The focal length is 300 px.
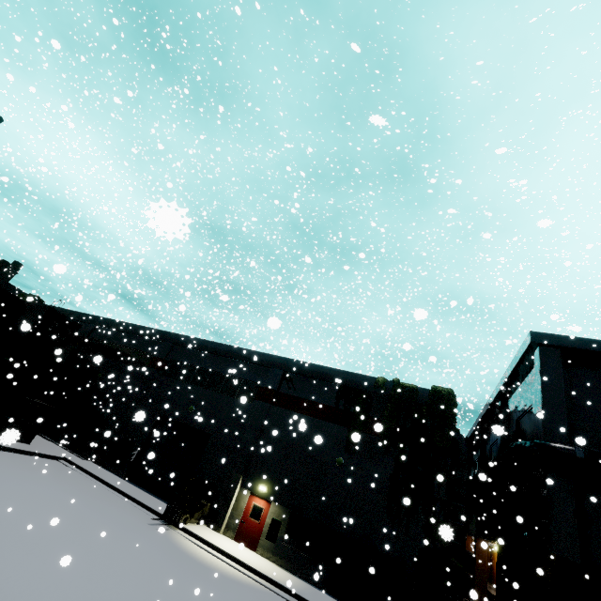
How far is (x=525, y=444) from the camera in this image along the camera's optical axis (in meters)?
15.1

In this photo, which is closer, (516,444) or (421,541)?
(421,541)

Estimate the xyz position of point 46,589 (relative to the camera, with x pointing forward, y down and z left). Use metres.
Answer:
(7.48, 7.19, 6.32)

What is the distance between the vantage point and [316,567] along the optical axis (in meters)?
15.0

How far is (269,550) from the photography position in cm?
1592

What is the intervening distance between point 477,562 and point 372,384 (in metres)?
23.2

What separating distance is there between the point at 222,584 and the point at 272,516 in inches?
219

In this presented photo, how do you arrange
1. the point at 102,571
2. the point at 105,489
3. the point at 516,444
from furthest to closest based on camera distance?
the point at 105,489
the point at 516,444
the point at 102,571

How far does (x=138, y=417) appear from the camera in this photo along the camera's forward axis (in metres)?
5.06

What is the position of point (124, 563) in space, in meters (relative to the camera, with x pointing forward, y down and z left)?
(10.17, 8.92, 5.96)

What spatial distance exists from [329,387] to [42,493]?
15222mm

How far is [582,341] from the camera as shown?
16.8 metres

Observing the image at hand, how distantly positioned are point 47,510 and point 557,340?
26.0 metres

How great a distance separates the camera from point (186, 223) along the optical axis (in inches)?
47.3

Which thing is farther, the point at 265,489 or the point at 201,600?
the point at 265,489

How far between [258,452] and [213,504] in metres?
3.82

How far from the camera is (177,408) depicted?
22.5 metres

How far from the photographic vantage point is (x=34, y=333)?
23.0 m

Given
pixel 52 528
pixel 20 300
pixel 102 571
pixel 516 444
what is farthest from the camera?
pixel 20 300

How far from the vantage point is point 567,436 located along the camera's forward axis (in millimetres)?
14930

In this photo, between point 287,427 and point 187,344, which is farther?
point 187,344

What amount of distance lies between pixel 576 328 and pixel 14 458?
25.5m

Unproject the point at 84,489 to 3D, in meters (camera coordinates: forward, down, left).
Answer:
(16.08, 10.12, 11.58)
